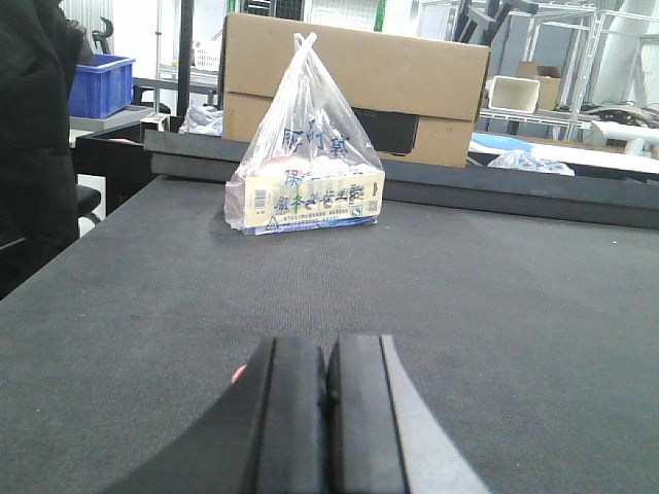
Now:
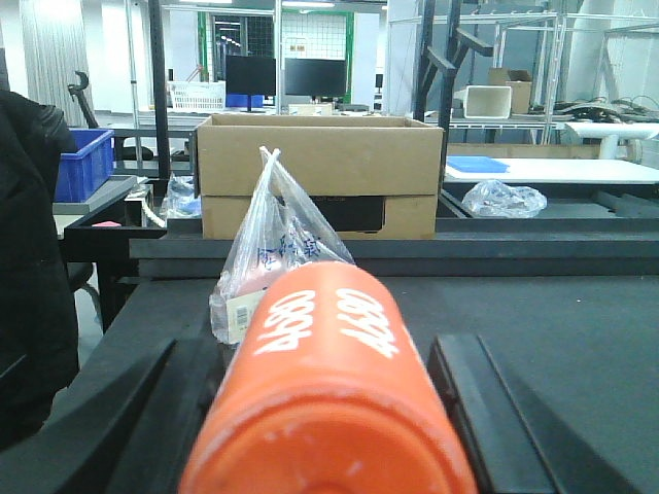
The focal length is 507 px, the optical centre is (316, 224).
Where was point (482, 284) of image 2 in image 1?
[511, 220]
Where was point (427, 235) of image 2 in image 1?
[458, 164]
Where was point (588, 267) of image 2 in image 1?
[625, 216]
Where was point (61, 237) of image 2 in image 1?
[72, 145]
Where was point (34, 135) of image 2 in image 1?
[56, 22]
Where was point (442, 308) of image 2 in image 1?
[469, 231]
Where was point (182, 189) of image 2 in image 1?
[200, 120]
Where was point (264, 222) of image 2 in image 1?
[293, 102]
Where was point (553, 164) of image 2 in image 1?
[579, 152]
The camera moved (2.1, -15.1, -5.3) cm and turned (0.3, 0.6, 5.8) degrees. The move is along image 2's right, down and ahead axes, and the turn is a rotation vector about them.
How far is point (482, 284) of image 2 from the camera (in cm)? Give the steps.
Match in image 1: (511, 220)
Lens distortion: small
With the camera's turn undone = (511, 220) rotated by (-0.3, -0.6, -5.8) degrees = (504, 203)
Disparity in y = 203 - 284 = -81 px
Pixels from centre = 203 - 224 = -21 px
Depth = (focal length * move down - pixels from centre * move ahead) / disparity = (507 * (-15.1) - (-21) * (-5.3)) / (-81) = (-7655.7 - 111.3) / (-81) = -7767 / (-81) = 95.9 cm
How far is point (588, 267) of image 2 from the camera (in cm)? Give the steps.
Match in image 1: (625, 216)
Lens distortion: small
With the camera's turn undone = (625, 216) rotated by (-0.3, -0.6, -5.8) degrees = (615, 188)
Disparity in y = 188 - 267 = -79 px
Pixels from centre = 188 - 224 = -36 px
Depth = (focal length * move down - pixels from centre * move ahead) / disparity = (507 * (-15.1) - (-36) * (-5.3)) / (-79) = (-7655.7 - 190.8) / (-79) = -7846.5 / (-79) = 99.3 cm
